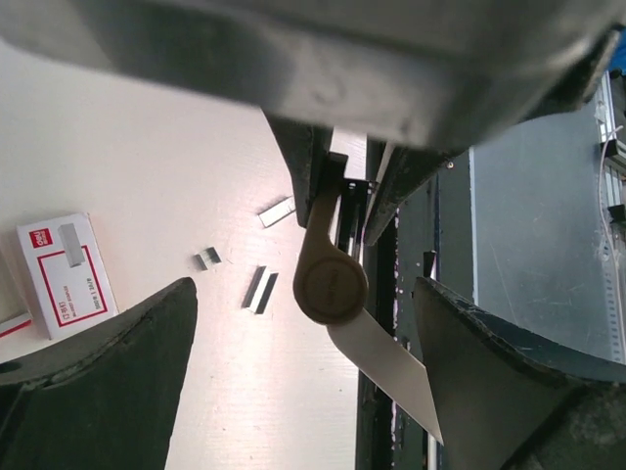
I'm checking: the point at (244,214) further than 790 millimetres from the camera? No
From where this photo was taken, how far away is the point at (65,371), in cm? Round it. About 7 centimetres
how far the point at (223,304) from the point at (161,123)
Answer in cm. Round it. About 14 centimetres
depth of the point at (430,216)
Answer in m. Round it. About 0.45 metres
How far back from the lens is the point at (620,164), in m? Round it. About 0.75 metres
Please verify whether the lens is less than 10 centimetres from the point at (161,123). No
